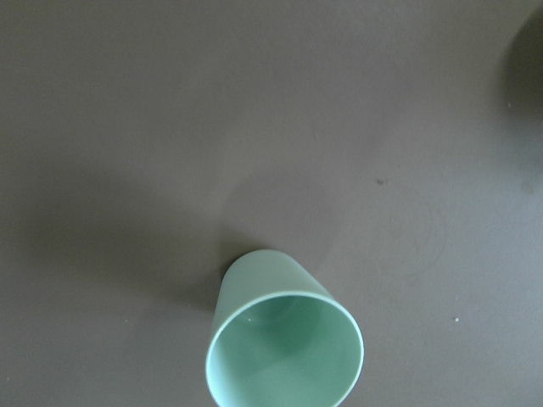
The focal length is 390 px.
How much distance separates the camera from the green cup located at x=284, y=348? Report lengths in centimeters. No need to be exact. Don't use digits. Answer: Twenty-five centimetres
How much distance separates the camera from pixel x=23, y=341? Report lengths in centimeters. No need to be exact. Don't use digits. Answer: Twenty-five centimetres
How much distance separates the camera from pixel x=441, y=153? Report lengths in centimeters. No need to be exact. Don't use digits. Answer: Twenty-six centimetres
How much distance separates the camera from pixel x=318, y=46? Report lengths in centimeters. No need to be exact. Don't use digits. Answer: Twenty-four centimetres
